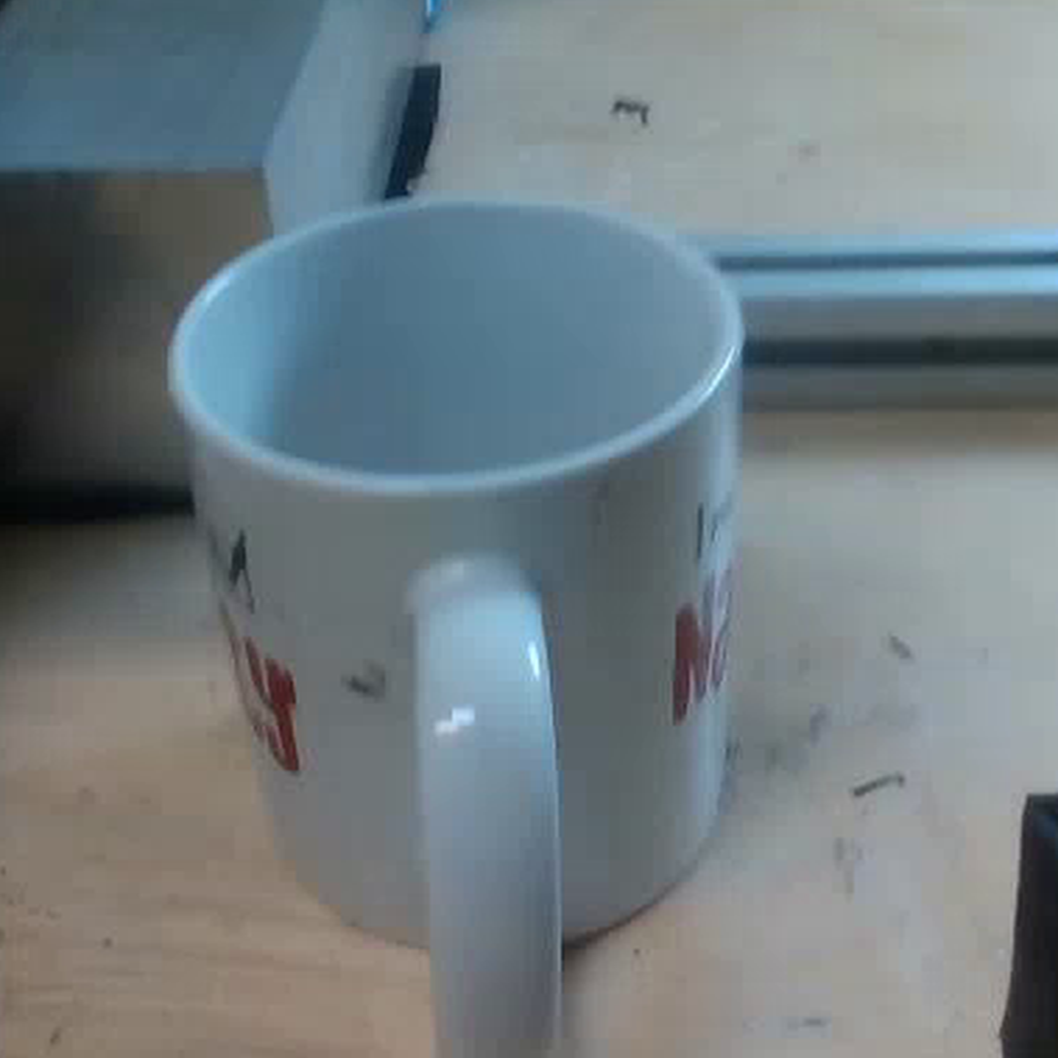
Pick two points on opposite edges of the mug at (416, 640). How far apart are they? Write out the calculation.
Actual size ~ 7.6 cm
Edges: (228, 634), (724, 652)
Size in pixels = sqrt((724 - 228)**2 + (652 - 634)**2) = 496 px
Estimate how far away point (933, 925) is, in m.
0.275
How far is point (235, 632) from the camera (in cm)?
25.7
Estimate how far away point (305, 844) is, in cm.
27.8
